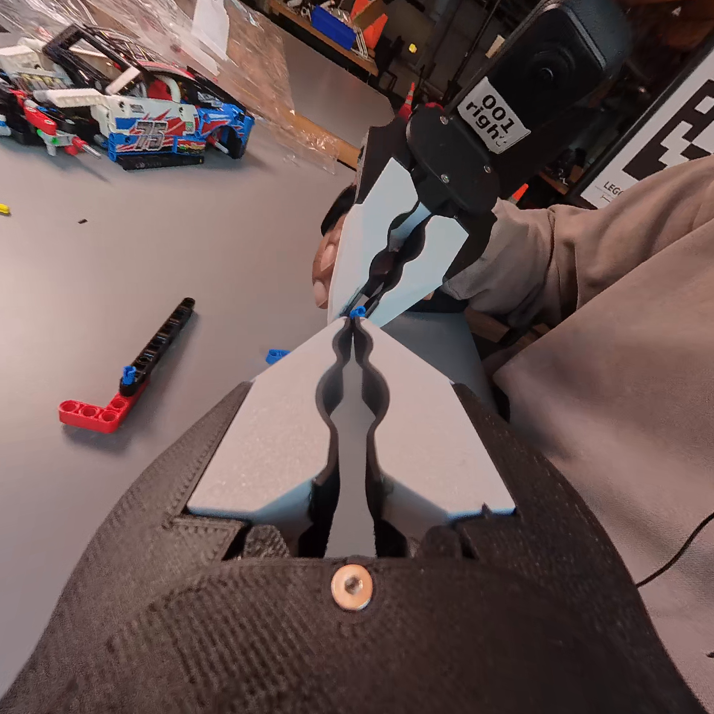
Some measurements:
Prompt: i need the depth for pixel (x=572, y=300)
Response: 369 mm

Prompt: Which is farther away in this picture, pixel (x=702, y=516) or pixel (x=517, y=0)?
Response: pixel (x=517, y=0)

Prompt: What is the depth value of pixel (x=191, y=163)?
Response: 364 mm

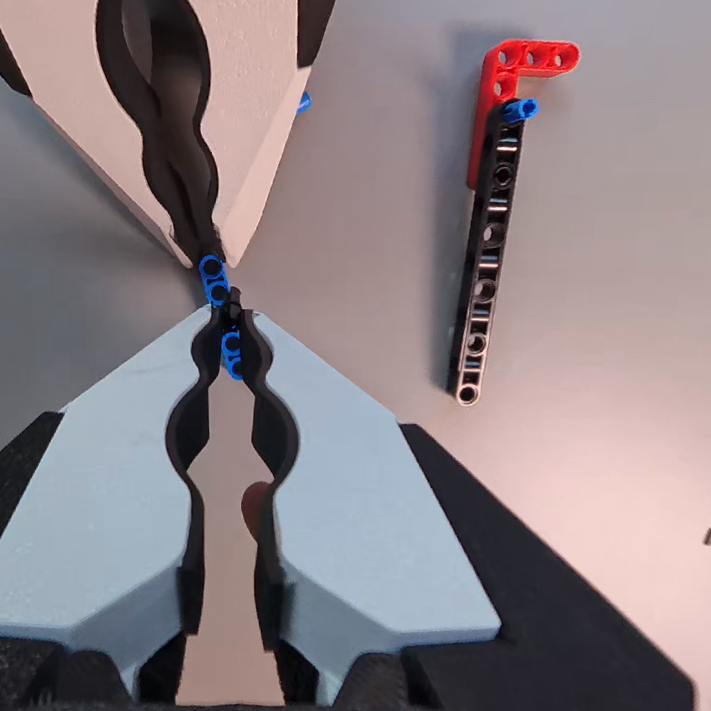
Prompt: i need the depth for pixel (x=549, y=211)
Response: 188 mm

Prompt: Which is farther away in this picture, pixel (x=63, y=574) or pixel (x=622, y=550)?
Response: pixel (x=622, y=550)

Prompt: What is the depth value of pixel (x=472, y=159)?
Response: 178 mm

